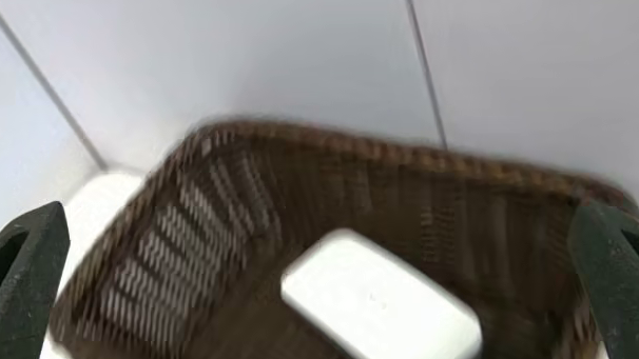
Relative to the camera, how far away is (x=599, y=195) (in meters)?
0.340

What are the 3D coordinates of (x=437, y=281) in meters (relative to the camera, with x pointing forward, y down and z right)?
(0.446, 0.067, 0.075)

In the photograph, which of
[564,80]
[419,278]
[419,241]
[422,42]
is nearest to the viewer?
[564,80]

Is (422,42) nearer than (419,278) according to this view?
Yes

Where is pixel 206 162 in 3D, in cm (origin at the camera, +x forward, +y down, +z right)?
(46.6, -1.1, -7.8)

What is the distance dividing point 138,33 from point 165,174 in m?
0.105

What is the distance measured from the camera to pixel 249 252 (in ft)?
1.655

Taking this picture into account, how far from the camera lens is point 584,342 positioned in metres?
0.293

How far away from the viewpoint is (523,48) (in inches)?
12.88

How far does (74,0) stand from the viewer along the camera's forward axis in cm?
49.9

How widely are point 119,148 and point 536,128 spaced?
0.425 metres

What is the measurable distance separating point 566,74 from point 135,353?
0.292m

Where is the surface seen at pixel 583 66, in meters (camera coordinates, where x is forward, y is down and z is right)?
(0.317, -0.048, 0.114)

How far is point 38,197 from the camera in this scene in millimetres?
645

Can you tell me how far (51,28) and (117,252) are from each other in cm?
22.5

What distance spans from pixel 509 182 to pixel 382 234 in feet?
0.363

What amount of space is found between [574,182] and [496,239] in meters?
0.065

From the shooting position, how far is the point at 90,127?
2.140ft

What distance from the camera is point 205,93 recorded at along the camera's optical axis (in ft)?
1.637

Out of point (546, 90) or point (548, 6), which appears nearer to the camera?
point (548, 6)

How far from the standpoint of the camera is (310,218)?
1.586ft

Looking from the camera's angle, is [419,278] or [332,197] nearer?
[419,278]

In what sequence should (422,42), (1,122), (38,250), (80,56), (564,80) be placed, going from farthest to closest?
(1,122) > (80,56) > (422,42) > (564,80) > (38,250)
